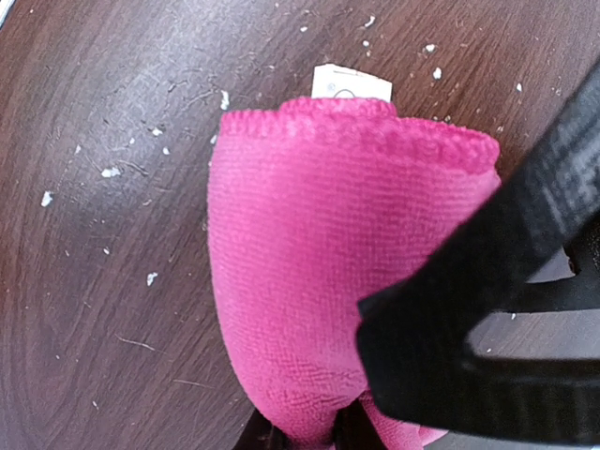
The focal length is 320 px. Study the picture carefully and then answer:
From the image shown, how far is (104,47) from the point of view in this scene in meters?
0.084

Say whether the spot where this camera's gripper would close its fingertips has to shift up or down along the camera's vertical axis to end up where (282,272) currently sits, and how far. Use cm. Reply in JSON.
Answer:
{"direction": "up", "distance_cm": 4.6}

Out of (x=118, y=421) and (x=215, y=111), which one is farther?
(x=118, y=421)

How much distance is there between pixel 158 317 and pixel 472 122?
142 millimetres

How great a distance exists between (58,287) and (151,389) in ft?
0.202

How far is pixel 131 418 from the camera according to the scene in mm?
125

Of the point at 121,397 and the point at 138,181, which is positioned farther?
the point at 121,397

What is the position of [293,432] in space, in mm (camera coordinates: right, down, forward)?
(-2, 48, 62)

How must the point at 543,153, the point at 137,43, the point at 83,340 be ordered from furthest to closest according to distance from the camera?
the point at 83,340 > the point at 137,43 > the point at 543,153

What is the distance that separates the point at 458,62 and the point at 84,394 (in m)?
0.226

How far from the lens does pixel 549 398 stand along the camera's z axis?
2.5cm

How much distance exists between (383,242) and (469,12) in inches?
4.22

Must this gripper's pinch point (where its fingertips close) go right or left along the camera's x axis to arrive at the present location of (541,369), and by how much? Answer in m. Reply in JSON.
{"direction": "right", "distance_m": 0.026}

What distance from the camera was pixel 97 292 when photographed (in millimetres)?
106

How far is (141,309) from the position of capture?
11.0 cm

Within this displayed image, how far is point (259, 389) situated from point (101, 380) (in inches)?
4.30

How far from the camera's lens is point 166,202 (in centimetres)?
10.1

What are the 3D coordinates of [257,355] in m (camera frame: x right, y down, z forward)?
(-0.010, 0.027, 0.061)

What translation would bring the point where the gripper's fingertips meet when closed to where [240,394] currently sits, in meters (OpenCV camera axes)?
(-0.030, 0.021, 0.033)

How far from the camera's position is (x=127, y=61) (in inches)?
3.41

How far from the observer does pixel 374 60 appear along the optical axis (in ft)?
0.316

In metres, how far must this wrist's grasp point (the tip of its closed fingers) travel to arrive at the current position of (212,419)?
0.071

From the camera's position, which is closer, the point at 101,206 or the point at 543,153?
the point at 543,153

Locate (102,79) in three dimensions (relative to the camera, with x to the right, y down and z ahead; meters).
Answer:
(-0.070, -0.050, 0.087)

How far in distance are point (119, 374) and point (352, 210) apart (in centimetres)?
13.4

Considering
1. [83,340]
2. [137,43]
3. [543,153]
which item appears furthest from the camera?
[83,340]

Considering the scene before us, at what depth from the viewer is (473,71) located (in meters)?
0.100
